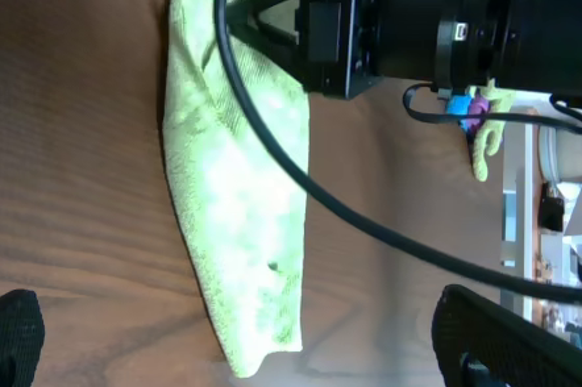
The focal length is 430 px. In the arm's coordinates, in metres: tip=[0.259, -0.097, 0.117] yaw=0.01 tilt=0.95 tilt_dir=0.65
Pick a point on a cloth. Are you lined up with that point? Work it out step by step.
Cloth: pixel (240, 202)
Going straight down, the gripper lands at: (1, 244)
Error right in the image ~ 0.134 m
Error up in the image ~ 0.015 m
Image right, in the arm's axes = (cos(yaw), sin(yaw)) = (cos(0.01), sin(0.01)) = (1.000, 0.010)
Image up, in the arm's axes = (-sin(yaw), cos(yaw)) = (-0.010, 1.000)
Move = error right * image right + error up * image up = 0.134 * (1.000, 0.010) + 0.015 * (-0.010, 1.000) = (0.134, 0.016) m
Target = tip + move = (0.259, -0.097) + (0.134, 0.016) = (0.393, -0.081) m
Length of the move = sqrt(0.134**2 + 0.016**2) = 0.135 m
Lined up (within 0.02 m)? 0.135 >= 0.02, so no
